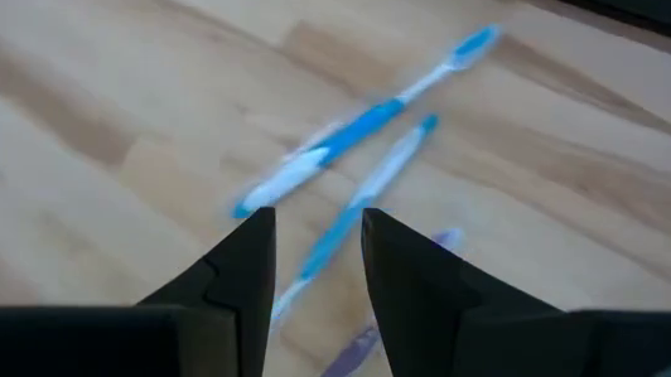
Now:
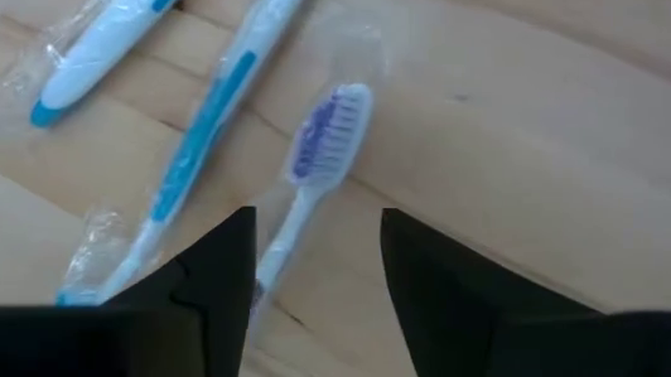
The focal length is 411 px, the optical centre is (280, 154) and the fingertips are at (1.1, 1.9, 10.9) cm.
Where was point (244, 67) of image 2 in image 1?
[362, 203]
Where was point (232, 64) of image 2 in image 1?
[356, 201]
